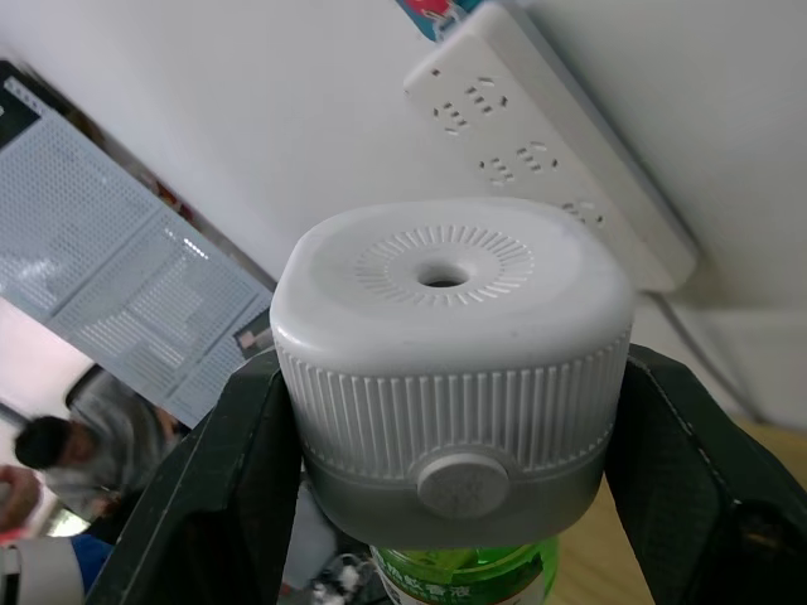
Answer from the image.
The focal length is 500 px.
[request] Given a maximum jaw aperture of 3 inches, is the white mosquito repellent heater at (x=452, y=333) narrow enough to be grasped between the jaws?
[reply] yep
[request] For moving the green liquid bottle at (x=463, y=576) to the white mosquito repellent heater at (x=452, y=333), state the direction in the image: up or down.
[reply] up
